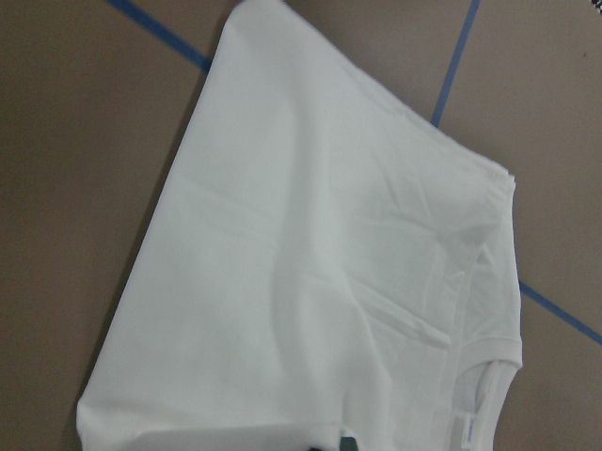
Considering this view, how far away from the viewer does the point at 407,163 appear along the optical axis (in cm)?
40.0

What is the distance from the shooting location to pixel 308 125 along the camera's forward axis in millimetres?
353

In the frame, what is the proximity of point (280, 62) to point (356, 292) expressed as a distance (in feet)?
0.642

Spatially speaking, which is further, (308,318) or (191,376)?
(308,318)

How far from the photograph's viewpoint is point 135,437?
10.58 inches

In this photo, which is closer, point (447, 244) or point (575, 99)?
point (447, 244)

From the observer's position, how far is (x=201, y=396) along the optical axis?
0.964ft

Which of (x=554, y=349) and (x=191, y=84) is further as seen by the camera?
(x=554, y=349)

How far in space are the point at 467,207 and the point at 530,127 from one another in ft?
0.507

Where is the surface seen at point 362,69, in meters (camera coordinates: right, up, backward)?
(0.055, 0.143, -0.396)

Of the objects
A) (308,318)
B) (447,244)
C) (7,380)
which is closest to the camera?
(7,380)

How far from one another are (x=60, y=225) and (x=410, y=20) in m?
0.365

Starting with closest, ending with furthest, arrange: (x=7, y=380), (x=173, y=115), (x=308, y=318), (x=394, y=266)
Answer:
(x=7, y=380) < (x=173, y=115) < (x=308, y=318) < (x=394, y=266)

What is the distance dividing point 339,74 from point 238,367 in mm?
250

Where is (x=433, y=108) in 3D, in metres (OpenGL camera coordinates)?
(0.130, 0.118, -0.432)

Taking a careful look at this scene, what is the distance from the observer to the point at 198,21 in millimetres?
329

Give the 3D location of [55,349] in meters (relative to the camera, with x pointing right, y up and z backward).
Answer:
(-0.148, -0.073, -0.263)

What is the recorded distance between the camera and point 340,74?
373 mm

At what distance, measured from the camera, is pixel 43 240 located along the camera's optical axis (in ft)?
0.868

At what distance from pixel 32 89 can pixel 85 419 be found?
0.668ft

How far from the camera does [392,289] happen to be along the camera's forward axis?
0.380 meters

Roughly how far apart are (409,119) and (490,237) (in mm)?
143

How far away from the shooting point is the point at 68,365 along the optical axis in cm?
26.5
